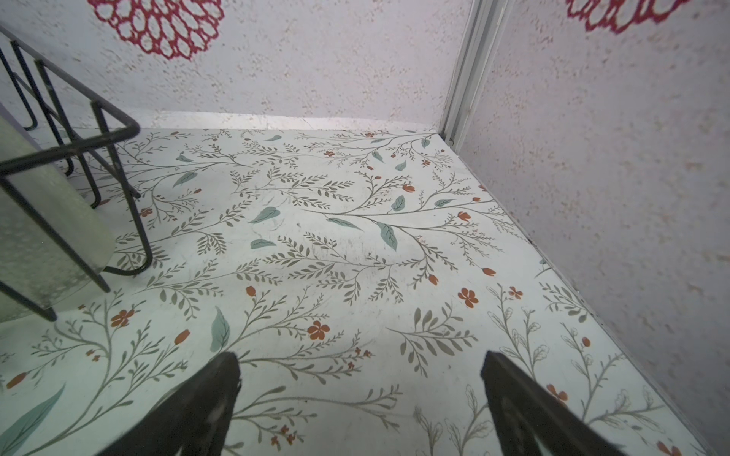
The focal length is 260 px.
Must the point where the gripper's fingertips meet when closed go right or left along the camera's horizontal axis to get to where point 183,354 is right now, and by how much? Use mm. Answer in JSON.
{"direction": "left", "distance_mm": 117}

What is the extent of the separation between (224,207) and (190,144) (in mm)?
153

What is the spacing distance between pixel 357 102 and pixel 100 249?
395 millimetres

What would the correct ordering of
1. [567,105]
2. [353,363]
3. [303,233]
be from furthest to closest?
[567,105], [303,233], [353,363]

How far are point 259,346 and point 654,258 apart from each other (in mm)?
338

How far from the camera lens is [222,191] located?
0.288 metres

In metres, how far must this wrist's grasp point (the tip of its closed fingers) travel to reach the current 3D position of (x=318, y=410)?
0.084

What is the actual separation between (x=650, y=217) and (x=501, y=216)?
0.120m

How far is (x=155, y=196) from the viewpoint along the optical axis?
272mm

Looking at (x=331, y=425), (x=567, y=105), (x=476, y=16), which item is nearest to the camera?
(x=331, y=425)

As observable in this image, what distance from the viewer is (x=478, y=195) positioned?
32.9 cm

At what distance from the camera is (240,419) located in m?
0.147

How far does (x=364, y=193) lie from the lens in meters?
0.310

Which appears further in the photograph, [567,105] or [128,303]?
[567,105]

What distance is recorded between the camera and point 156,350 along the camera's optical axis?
6.59 inches

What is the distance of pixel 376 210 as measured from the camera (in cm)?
28.9

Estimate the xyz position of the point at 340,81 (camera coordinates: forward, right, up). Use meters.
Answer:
(0.430, -0.037, 0.222)

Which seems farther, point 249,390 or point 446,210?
point 446,210

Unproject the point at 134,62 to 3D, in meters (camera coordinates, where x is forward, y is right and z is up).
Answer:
(0.365, -0.327, 0.214)

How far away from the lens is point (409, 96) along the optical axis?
0.465 meters

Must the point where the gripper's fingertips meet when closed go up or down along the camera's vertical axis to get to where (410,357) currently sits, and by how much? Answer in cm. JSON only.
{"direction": "down", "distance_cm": 3.9}

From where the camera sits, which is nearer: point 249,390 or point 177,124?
point 249,390

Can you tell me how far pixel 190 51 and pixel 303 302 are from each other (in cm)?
39.4

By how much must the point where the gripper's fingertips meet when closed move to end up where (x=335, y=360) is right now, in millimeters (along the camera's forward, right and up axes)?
(79, -17, -38)

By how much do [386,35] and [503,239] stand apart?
0.338 meters

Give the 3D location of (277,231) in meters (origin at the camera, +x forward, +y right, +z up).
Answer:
(0.253, -0.084, -0.009)

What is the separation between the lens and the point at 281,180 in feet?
1.028
